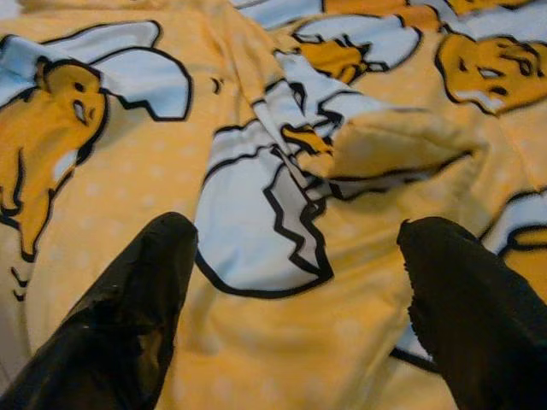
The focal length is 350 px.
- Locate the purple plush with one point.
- not in the image
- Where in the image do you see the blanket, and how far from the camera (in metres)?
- x=385, y=144, 0.178 metres
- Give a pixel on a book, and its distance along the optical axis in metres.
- book not visible
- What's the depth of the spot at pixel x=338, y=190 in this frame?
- 0.219 metres
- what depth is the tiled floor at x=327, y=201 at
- tiled floor not visible
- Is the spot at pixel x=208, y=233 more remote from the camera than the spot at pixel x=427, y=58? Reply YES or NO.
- NO
